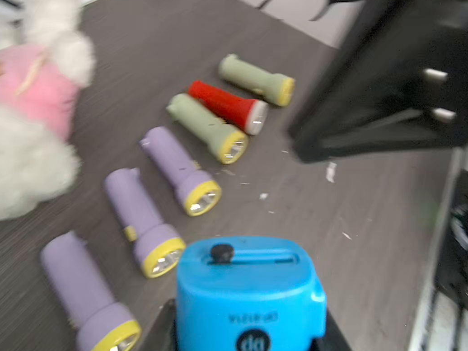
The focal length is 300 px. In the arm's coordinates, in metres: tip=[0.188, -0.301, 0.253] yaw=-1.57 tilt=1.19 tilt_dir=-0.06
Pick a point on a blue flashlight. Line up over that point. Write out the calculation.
Blue flashlight: at (250, 306)
Spot straight below the gripper: (238, 317)
Gap right in the picture: about -0.002 m
Gap up in the picture: about -0.006 m, ignoring height (the point only appears above the landing spot because of the viewpoint)
Picture right, in the arm's axes = (cos(yaw), sin(yaw)) = (cos(-1.57), sin(-1.57)) = (0.001, -1.000)
Picture up, in the arm's axes = (-sin(yaw), cos(yaw)) = (1.000, 0.001)
Move = gap right * picture right + gap up * picture up = -0.002 * (0.001, -1.000) + (-0.006) * (1.000, 0.001) = (-0.006, 0.002) m
Target = tip + move = (0.188, -0.301) + (-0.006, 0.002) = (0.182, -0.299) m
Distance to move = sqrt((-0.006)^2 + 0.002^2) = 0.006 m
Already lined up (within 0.02 m)? 0.006 < 0.02, so yes
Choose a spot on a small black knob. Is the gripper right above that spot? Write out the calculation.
Small black knob: at (221, 252)
Spot straight below the gripper: (238, 317)
Gap right in the picture: about -0.008 m
Gap up in the picture: about 0.008 m
Picture right, in the arm's axes = (cos(yaw), sin(yaw)) = (cos(-1.57), sin(-1.57)) = (0.001, -1.000)
Picture up, in the arm's axes = (-sin(yaw), cos(yaw)) = (1.000, 0.001)
Move = gap right * picture right + gap up * picture up = -0.008 * (0.001, -1.000) + 0.008 * (1.000, 0.001) = (0.008, 0.008) m
Target = tip + move = (0.188, -0.301) + (0.008, 0.008) = (0.196, -0.293) m
Distance to move = sqrt(0.008^2 + 0.008^2) = 0.011 m
Lined up (within 0.02 m)? 0.011 < 0.02, so yes
